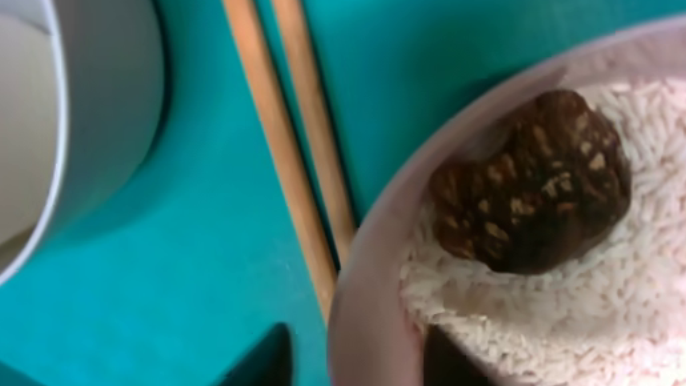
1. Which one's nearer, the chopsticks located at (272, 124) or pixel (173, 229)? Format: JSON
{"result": "chopsticks located at (272, 124)"}
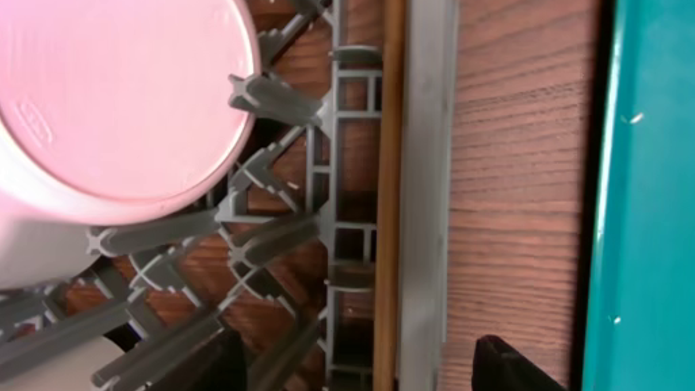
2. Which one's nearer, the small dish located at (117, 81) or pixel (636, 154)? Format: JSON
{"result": "small dish located at (117, 81)"}
